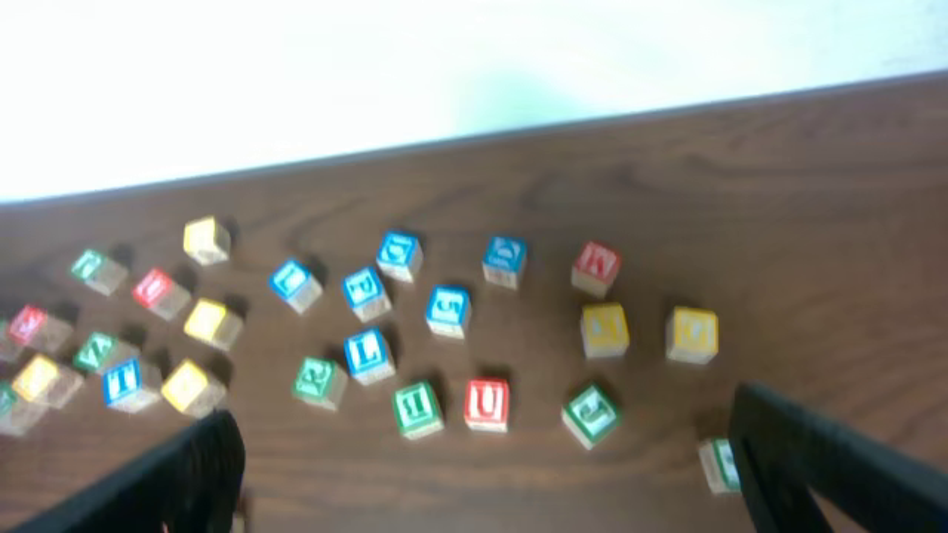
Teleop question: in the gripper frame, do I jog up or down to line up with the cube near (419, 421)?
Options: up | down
down
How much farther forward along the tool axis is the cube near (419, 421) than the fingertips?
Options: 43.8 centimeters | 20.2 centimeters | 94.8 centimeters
20.2 centimeters
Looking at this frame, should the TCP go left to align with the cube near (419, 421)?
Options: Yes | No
Yes
